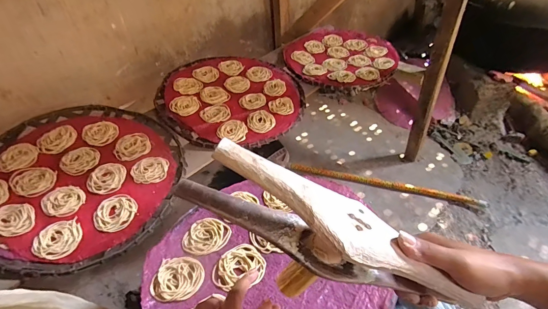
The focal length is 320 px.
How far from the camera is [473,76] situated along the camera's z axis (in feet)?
4.170

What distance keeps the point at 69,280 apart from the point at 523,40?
1585mm

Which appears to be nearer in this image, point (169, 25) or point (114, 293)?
point (114, 293)

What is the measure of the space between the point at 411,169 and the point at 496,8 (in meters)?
0.643

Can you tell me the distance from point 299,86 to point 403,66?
35.0cm

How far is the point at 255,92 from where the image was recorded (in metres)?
0.895

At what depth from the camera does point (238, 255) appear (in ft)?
1.563

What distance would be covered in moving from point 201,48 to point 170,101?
367 millimetres

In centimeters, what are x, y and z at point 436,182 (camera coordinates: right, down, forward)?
(55.5, 9.7, 106.7)

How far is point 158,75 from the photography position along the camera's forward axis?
104.4 cm

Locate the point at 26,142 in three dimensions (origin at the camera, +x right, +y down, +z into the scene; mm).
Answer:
(-522, -23, 702)

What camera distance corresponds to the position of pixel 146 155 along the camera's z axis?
27.92 inches

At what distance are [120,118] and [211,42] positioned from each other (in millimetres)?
479

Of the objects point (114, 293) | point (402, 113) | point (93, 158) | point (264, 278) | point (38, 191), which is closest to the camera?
point (264, 278)

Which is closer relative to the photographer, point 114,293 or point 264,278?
point 264,278

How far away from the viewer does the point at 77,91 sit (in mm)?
914

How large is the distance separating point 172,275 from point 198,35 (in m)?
0.860

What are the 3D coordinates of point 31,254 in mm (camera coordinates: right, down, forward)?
(-402, 166, 544)

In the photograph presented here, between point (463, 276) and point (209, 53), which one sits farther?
point (209, 53)

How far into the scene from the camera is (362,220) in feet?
0.968

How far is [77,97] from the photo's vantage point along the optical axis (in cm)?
91.9

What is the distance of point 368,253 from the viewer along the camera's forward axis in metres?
0.278

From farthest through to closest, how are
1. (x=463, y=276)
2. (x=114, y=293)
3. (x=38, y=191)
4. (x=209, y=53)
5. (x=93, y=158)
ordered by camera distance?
(x=209, y=53)
(x=114, y=293)
(x=93, y=158)
(x=38, y=191)
(x=463, y=276)
